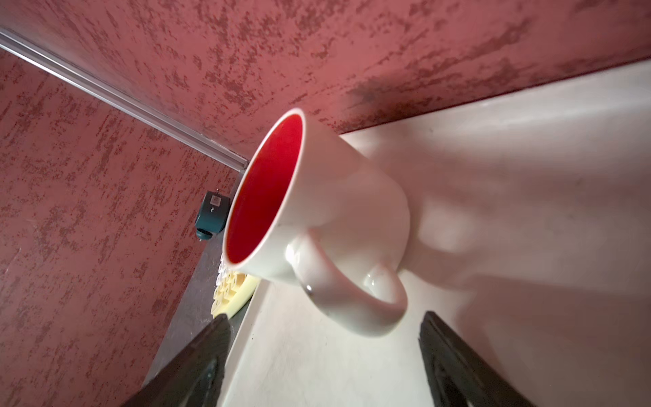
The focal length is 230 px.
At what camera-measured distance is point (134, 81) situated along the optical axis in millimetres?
381

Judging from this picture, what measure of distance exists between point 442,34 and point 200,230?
1.818ft

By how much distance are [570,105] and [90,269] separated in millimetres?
807

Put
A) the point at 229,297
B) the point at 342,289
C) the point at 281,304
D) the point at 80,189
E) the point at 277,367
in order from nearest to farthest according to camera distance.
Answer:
1. the point at 342,289
2. the point at 277,367
3. the point at 281,304
4. the point at 229,297
5. the point at 80,189

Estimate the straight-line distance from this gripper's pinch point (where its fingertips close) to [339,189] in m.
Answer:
0.054

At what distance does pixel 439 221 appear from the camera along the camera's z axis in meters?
0.121

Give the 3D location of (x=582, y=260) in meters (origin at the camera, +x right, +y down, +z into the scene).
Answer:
(0.088, 0.020, 0.077)

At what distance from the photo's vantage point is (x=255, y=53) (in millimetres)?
167

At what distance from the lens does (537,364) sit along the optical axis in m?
0.076

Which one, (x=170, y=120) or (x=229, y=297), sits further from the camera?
(x=170, y=120)

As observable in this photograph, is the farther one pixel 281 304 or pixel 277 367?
pixel 281 304

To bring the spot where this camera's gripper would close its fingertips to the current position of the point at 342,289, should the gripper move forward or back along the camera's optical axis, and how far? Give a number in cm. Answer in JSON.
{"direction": "back", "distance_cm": 1.9}

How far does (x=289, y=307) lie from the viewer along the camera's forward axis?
19.9cm

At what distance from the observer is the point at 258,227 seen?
14.6 centimetres

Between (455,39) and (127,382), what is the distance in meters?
0.908

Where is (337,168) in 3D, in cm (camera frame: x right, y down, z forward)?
(0.7, -1.1, 9.7)

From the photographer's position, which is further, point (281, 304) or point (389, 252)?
point (281, 304)

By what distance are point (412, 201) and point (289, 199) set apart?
8.7cm

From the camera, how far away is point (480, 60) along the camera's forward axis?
0.104m

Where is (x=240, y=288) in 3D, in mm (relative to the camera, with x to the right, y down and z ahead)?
(-90, 95, 256)

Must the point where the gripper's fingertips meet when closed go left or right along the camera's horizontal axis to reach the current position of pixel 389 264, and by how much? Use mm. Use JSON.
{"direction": "right", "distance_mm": 35}

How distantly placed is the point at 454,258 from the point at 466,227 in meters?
0.015

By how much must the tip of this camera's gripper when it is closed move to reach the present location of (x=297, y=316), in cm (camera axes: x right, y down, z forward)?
(-1.9, 4.0, 9.2)

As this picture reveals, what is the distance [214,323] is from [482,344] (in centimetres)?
10.4

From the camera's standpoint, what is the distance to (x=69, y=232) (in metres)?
0.515

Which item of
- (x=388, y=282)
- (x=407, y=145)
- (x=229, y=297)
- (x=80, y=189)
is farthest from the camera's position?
(x=80, y=189)

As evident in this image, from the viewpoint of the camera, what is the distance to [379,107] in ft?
0.550
